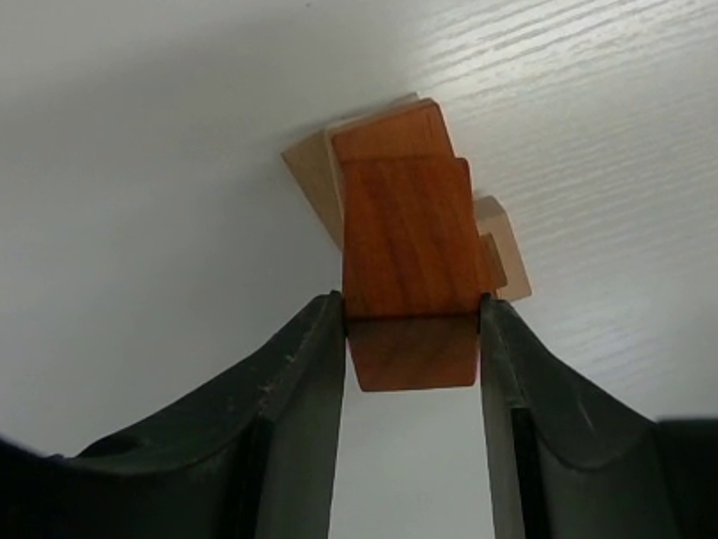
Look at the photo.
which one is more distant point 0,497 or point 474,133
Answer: point 474,133
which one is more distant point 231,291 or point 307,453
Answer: point 231,291
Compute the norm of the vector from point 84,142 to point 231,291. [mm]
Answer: 75
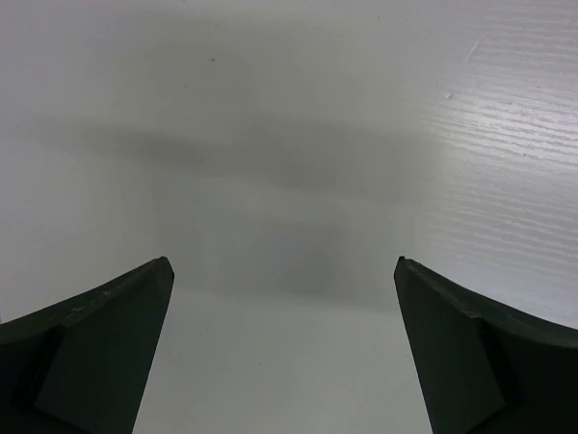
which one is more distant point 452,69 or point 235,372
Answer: point 235,372
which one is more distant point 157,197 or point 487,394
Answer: point 157,197
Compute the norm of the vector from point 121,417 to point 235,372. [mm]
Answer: 147
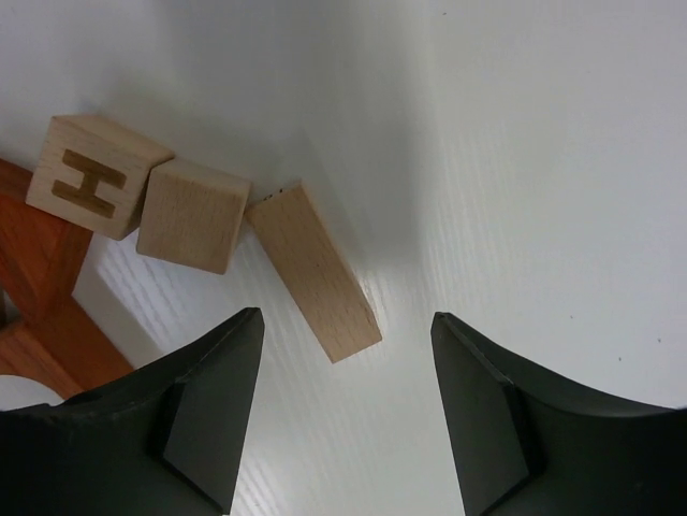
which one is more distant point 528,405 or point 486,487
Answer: point 486,487
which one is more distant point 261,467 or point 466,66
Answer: point 261,467
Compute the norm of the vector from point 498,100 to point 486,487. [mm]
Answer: 138
